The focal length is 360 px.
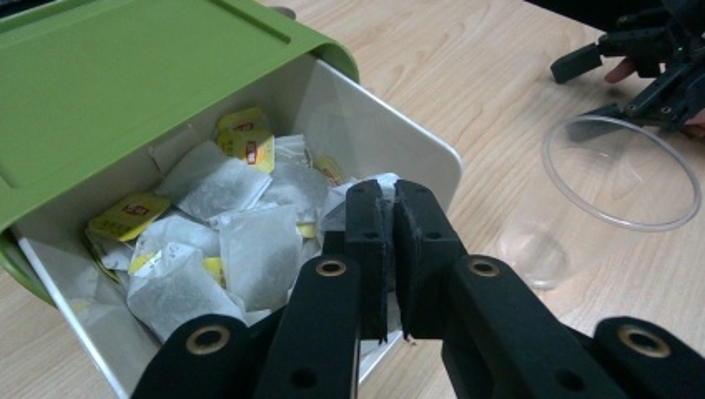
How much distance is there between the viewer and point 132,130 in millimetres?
129

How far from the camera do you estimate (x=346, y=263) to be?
7.5 centimetres

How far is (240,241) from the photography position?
164 millimetres

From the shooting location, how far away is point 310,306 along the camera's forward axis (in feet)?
0.205

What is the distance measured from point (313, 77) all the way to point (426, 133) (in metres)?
0.067

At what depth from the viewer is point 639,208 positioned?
0.190 m

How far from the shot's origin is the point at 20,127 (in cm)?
13.0

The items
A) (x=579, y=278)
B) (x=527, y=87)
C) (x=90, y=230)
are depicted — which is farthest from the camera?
(x=527, y=87)

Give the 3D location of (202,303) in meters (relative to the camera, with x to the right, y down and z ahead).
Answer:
(-0.063, 0.045, 0.153)

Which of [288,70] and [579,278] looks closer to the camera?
[288,70]

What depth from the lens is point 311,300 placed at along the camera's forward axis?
2.54 inches

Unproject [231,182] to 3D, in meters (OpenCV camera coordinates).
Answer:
(-0.062, -0.009, 0.188)

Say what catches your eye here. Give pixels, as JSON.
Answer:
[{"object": "tea bag", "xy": [383, 180]}]

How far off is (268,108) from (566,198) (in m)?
0.172

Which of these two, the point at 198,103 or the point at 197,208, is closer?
the point at 198,103

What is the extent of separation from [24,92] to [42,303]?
5.54 inches

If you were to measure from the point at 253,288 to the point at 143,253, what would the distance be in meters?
0.053

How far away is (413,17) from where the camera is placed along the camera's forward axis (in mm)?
422
